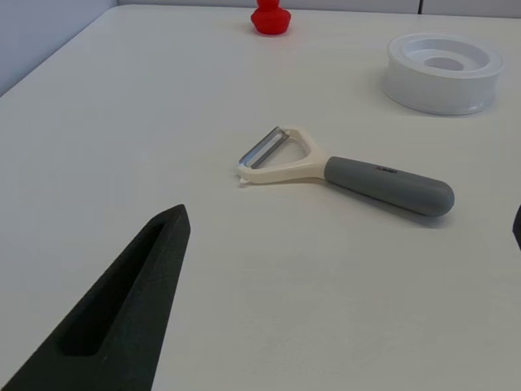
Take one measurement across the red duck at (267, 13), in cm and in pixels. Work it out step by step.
True size ≈ 4.2 cm
Opposite edges: (253, 13), (289, 13)
Size in pixels = 289 - 253 = 36 px
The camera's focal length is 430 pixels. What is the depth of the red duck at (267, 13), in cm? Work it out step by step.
Depth = focal length · true size / size in pixels = 430 · 4.2 / 36 = 50.2 cm
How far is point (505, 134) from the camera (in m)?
0.354
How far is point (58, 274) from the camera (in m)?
0.232
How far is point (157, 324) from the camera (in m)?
0.096
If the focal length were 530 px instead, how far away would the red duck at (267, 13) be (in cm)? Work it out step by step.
Depth = focal length · true size / size in pixels = 530 · 4.2 / 36 = 61.8 cm
